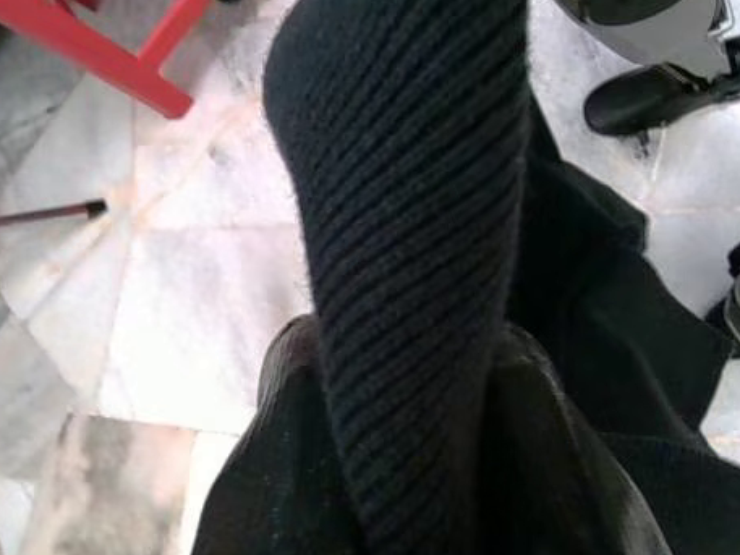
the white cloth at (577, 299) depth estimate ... not in the image
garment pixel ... (416, 317)
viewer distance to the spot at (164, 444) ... 41.3 inches
